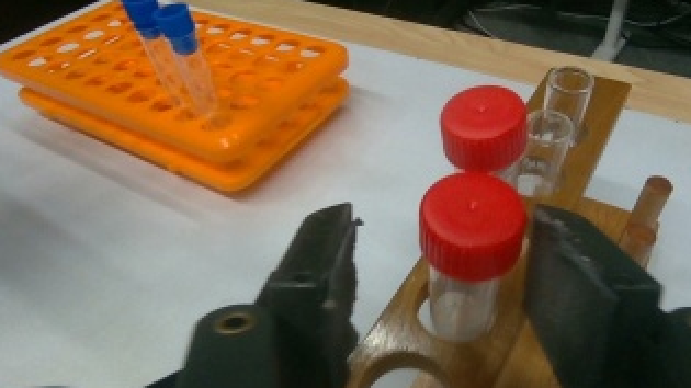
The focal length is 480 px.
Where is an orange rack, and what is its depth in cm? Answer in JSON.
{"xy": [80, 66], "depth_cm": 32.8}
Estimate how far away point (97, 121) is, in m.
0.322
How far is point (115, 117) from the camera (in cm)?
29.6
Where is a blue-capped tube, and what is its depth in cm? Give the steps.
Position in the image: (174, 16)
Edge pixels: (167, 4), (212, 112)
Span in the image = √((212 - 167)² + (112 - 4)²) = 117 px
Actual span ≈ 5.5 cm
Distance from the camera = focal length · actual span / span in the image = 480 · 5.5 / 117 = 22.6 cm
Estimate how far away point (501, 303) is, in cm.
13.0
